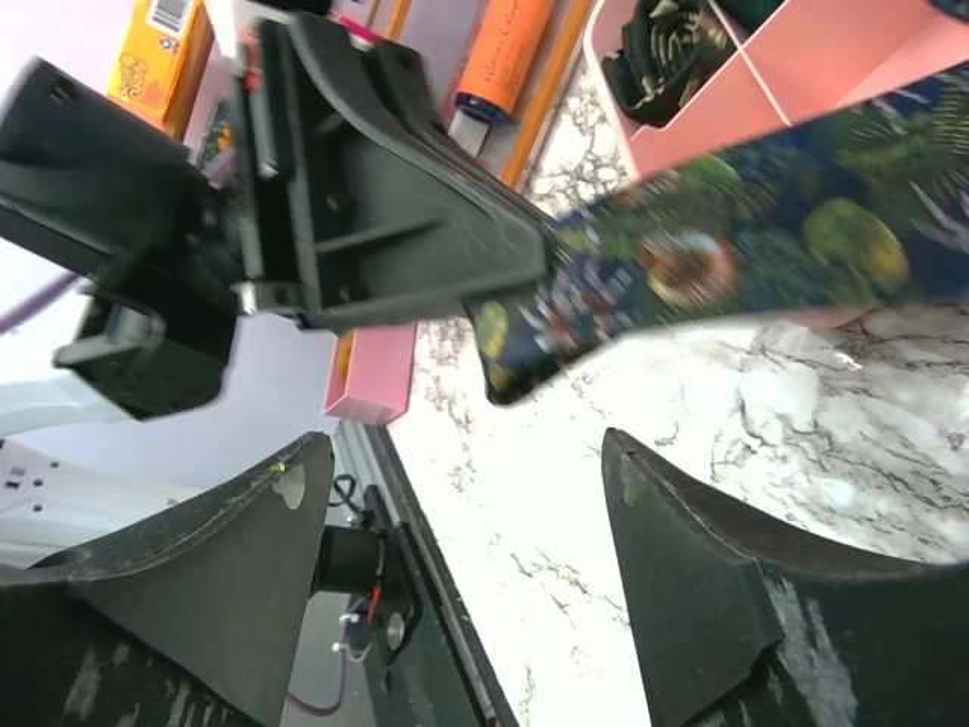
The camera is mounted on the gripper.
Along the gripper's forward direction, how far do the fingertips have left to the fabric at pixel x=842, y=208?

1.1 centimetres

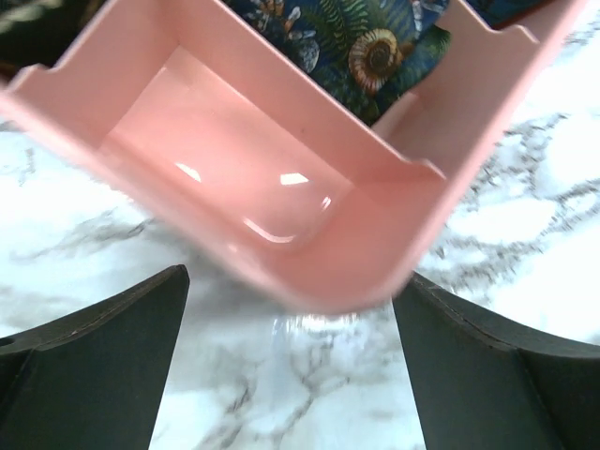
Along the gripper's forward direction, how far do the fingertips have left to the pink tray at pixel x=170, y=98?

7.6 centimetres

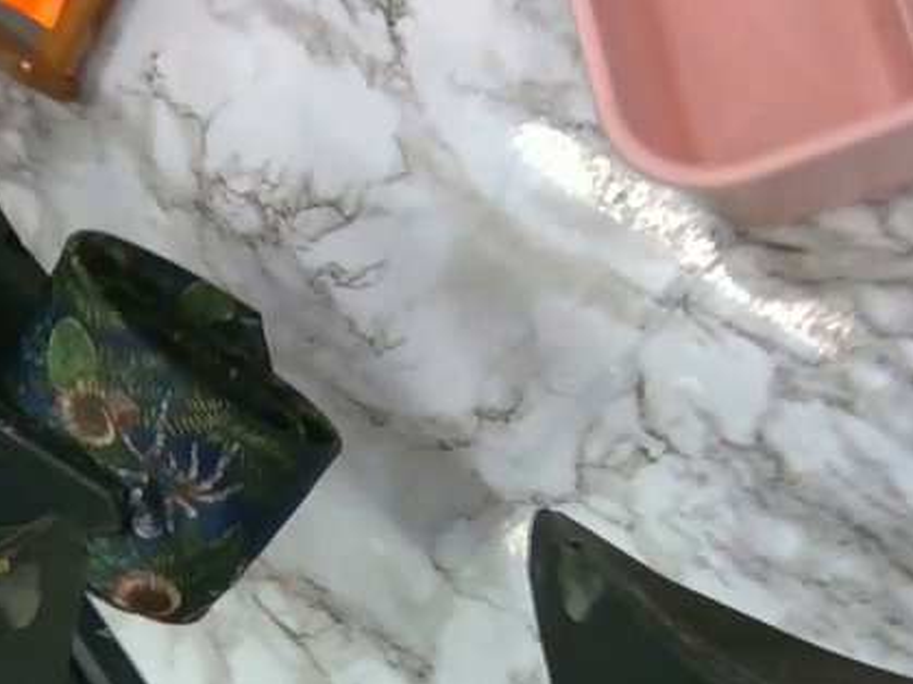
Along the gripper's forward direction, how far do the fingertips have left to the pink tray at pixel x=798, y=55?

16.3 centimetres

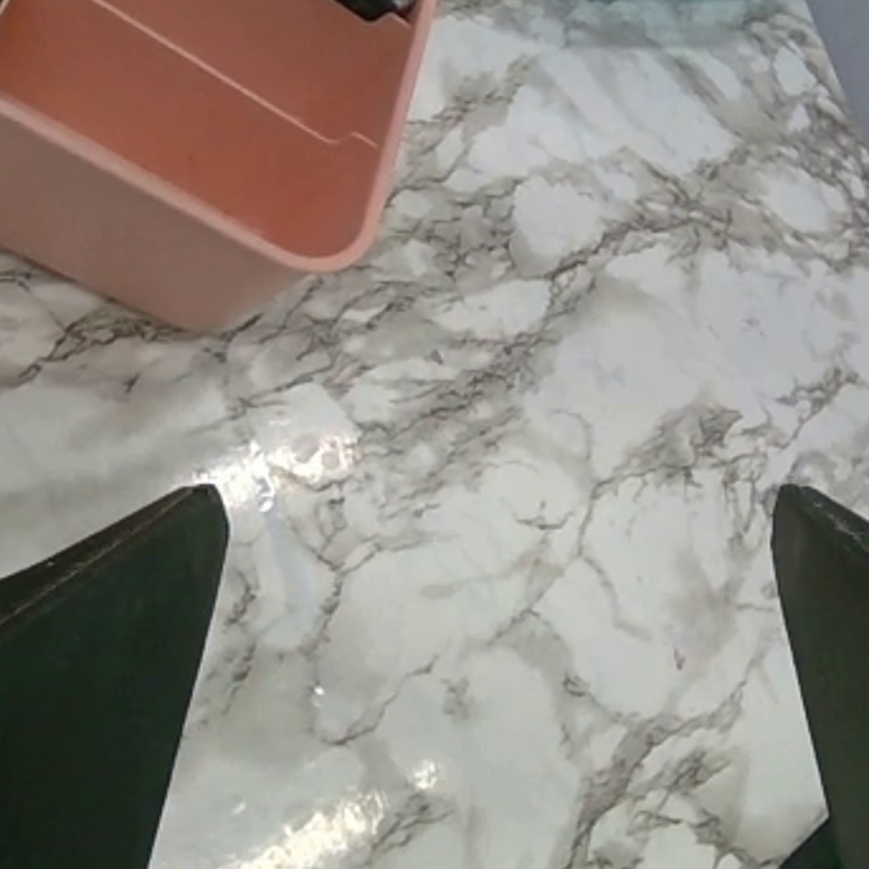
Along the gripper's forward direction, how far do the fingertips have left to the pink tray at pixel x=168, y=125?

20.4 centimetres

